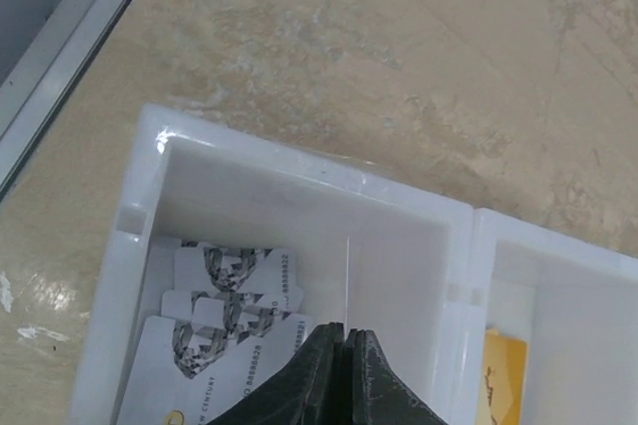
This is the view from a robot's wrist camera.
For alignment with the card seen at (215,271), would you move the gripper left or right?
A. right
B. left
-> B. left
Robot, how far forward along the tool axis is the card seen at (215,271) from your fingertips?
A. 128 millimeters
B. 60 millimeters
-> B. 60 millimeters
